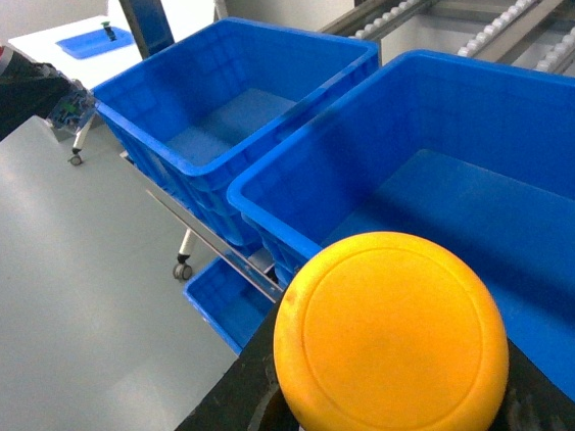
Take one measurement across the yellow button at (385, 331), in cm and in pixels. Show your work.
True span ≈ 3.8 cm
Opposite edges: (274, 331), (505, 331)
Span in the image = 505 - 274 = 231 px
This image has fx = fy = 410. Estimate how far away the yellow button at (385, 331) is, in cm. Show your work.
Depth = focal length * true span / span in the image = 410 * 3.8 / 231 = 6.7 cm
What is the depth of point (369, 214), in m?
0.562
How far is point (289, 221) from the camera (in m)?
0.487
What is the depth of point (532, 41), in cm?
81.5
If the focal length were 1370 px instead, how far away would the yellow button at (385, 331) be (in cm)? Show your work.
Depth = focal length * true span / span in the image = 1370 * 3.8 / 231 = 22.5 cm
